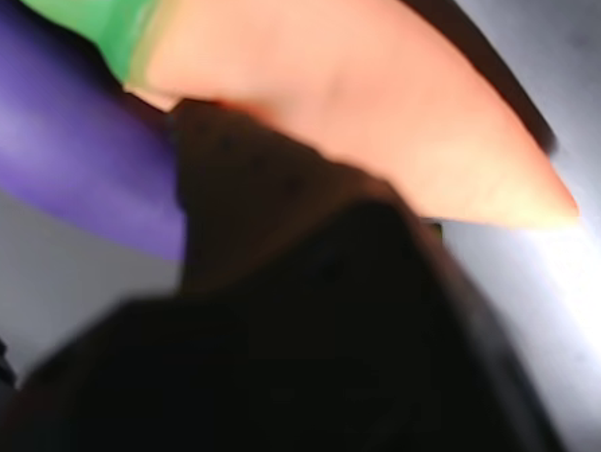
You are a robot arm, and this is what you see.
Along the camera's viewing axis, the surface at 538,18 is 11.6 cm out.
distance from the surface at 565,92 to the surface at 525,258 is roughly 5.6 cm
Looking through the camera, the surface at 559,394 is about 21.2 cm away.
In the depth comparison of the surface at 20,293 and the surface at 565,92, the closer one is the surface at 565,92.
Ranking the surface at 596,409 and the surface at 565,262 by depth, the farther comes out as the surface at 596,409.
The surface at 525,258 is at a depth of 16.5 cm.
A string stretched from the surface at 538,18 to the surface at 20,293 would measure 19.6 cm.
